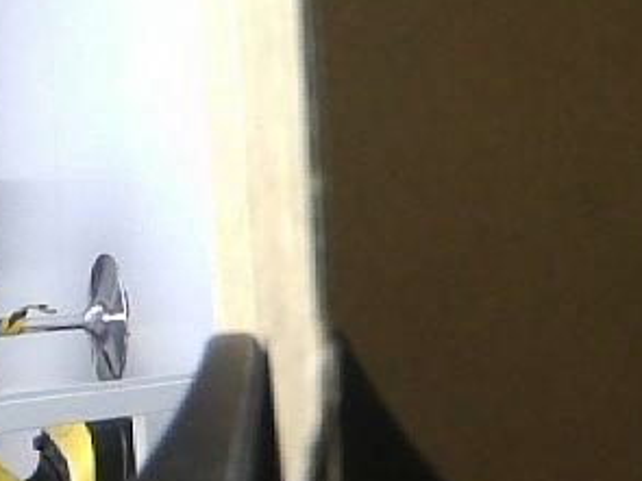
[request] What is the distance between the camera and the point at (153, 364)? Reply in plain English.
[reply] The depth is 3.89m.
[request] For my depth test, please say which of the point at (94, 25) and the point at (179, 177) is the farther object. Reply in plain English.
[reply] That would be the point at (94, 25).
[request] Compute the depth of the point at (90, 275) in camera coordinates. Reply in plain English.
[reply] I'd estimate 4.43m.
[request] What is the distance between the camera and the point at (83, 351)? Reply in plain English.
[reply] Somewhere near 4.52m.
[request] How far is the point at (225, 429) away from the point at (116, 64)? Reply in plain English.
[reply] Straight line: 4.11m.
[request] Estimate, in the real 3D scene, the distance from the point at (83, 351) to the point at (153, 364). Reply in plain English.
[reply] I'd say 0.74m.
[request] Pick the farther one: the point at (116, 64) or the point at (225, 429). Reply in plain English.
[reply] The point at (116, 64), by depth.
